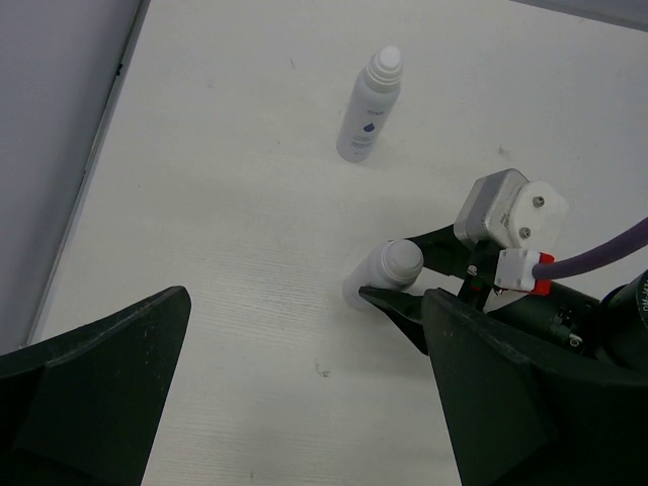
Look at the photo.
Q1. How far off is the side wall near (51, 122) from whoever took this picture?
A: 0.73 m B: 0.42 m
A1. B: 0.42 m

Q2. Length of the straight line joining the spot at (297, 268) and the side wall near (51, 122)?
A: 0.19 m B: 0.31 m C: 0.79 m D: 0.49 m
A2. B: 0.31 m

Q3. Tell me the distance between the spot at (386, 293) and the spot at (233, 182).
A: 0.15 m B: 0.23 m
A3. B: 0.23 m

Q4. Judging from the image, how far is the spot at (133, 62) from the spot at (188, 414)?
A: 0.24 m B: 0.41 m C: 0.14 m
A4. B: 0.41 m

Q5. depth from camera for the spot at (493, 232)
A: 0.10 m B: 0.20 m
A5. B: 0.20 m

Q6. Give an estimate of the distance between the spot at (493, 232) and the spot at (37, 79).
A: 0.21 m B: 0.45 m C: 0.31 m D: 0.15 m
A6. B: 0.45 m

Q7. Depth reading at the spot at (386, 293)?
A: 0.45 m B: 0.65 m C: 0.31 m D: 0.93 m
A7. C: 0.31 m

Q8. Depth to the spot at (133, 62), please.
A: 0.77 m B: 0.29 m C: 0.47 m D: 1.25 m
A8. C: 0.47 m

